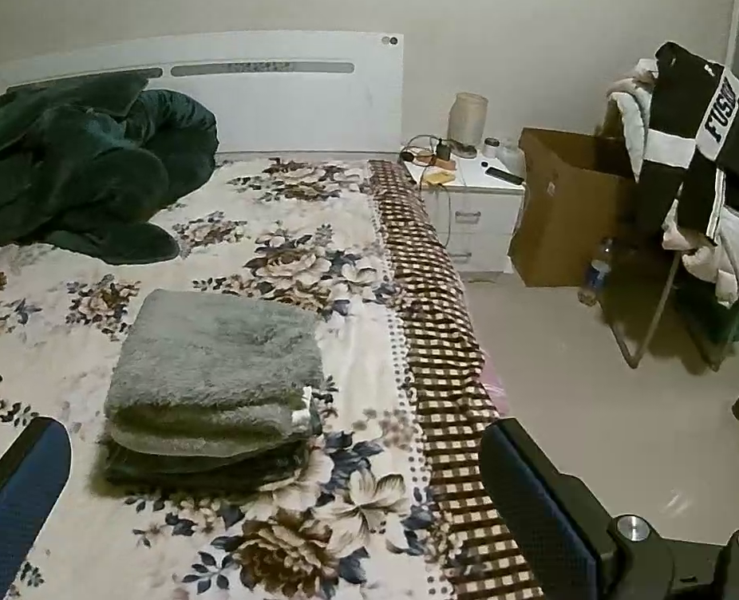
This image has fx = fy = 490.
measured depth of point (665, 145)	1.48 metres
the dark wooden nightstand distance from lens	Not in the image
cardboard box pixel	(564, 202)
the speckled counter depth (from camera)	Can't see any speckled counter
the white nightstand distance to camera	1.85 metres
